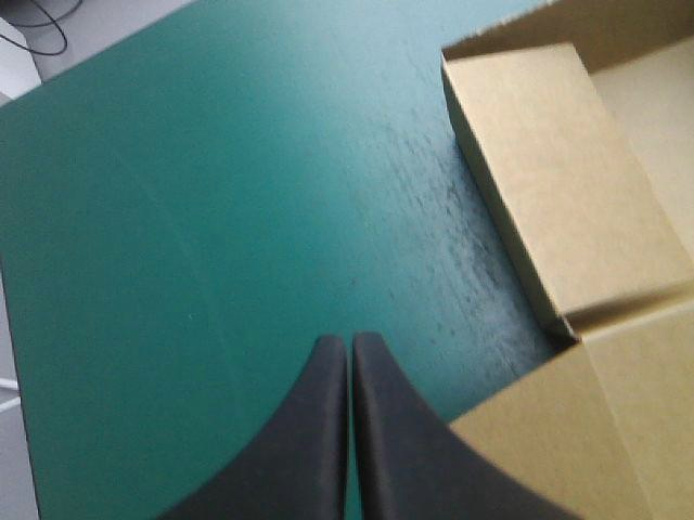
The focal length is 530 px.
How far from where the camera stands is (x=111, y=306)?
1.568ft

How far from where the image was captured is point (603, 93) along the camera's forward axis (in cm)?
41.0

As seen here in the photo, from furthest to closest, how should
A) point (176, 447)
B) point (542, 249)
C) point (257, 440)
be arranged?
point (176, 447), point (542, 249), point (257, 440)

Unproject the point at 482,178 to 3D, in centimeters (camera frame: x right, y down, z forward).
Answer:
(9.7, -3.9, 37.5)

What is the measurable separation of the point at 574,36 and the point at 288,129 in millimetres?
238

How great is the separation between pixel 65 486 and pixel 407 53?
18.15 inches

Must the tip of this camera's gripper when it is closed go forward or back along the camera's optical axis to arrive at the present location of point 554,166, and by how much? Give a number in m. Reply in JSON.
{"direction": "forward", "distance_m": 0.208}

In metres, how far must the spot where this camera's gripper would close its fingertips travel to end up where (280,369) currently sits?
0.313

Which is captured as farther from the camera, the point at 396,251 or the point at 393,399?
the point at 396,251

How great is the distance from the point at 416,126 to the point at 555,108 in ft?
0.427

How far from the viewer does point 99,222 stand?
507 millimetres

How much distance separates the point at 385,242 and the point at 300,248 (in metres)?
0.071

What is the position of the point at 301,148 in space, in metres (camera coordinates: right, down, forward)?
(-0.036, -0.074, 0.471)

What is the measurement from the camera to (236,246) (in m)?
0.461

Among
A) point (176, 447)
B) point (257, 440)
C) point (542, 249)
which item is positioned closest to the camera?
point (257, 440)

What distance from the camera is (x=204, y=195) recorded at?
484mm

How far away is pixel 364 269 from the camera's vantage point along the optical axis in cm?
42.5

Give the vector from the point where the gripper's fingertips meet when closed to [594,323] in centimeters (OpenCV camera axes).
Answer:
(14.1, 2.0, 18.6)

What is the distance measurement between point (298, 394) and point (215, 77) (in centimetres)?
47.9

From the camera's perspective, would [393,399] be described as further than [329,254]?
No

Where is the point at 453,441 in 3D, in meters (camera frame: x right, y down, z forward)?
(0.016, 0.029, 0.076)

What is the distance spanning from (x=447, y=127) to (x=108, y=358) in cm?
34.7

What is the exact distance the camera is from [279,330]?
429mm

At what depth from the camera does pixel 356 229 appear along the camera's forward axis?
43.7 centimetres

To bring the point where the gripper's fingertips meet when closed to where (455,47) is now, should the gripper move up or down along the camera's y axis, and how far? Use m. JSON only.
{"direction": "up", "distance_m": 0.154}

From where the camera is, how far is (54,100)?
0.569 metres

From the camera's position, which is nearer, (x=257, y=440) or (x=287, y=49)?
(x=257, y=440)
